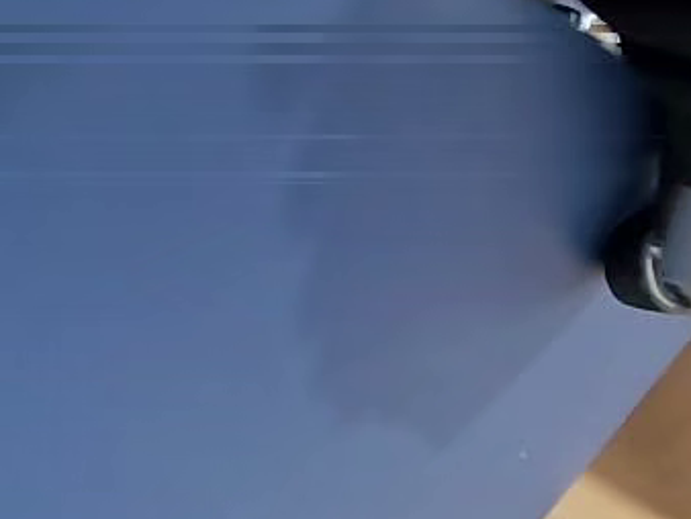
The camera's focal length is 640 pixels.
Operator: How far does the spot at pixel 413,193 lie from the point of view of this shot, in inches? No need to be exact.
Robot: 3
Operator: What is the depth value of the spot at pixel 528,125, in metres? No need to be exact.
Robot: 0.08
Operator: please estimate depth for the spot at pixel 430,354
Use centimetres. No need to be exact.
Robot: 11
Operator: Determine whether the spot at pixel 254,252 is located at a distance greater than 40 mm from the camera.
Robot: Yes.
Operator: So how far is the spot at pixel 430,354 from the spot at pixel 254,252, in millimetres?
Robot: 48
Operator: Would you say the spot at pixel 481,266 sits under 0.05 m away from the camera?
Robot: No.
